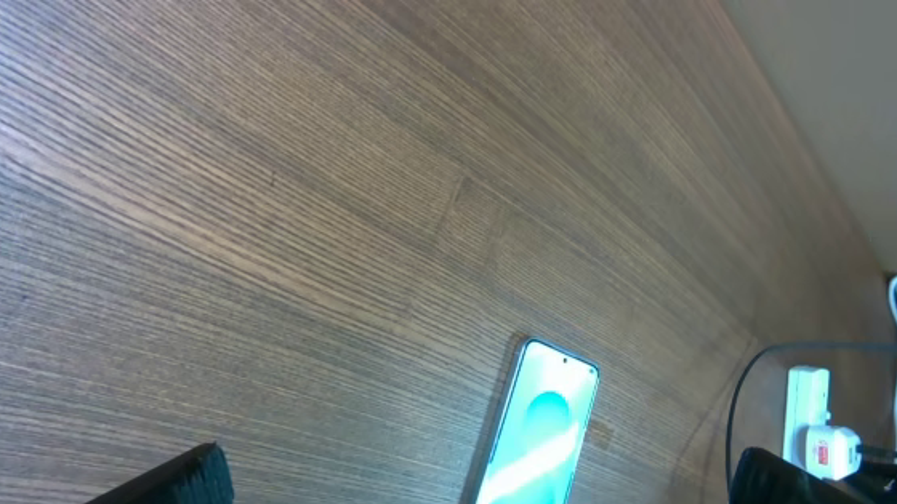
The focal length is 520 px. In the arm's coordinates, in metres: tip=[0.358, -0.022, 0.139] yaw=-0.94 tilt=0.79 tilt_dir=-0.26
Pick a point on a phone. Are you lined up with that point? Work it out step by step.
Phone: pixel (555, 378)
Where the gripper would land if lowered straight down: (258, 369)
Gap right in the image ≈ 0.170 m
Gap up in the image ≈ -0.019 m
Image right, in the arm's axes = (cos(yaw), sin(yaw)) = (cos(-0.94), sin(-0.94)) = (0.590, -0.808)
Image up, in the arm's axes = (-sin(yaw), cos(yaw)) = (0.808, 0.590)
Move = gap right × image right + gap up × image up = 0.170 × (0.590, -0.808) + (-0.019) × (0.808, 0.590) = (0.085, -0.149) m
New position = tip + move = (0.358, -0.022) + (0.085, -0.149) = (0.443, -0.171) m
Length of the move = √(0.085² + (-0.149)²) = 0.172 m
Lined up (within 0.02 m)? 0.172 ≥ 0.02, so no
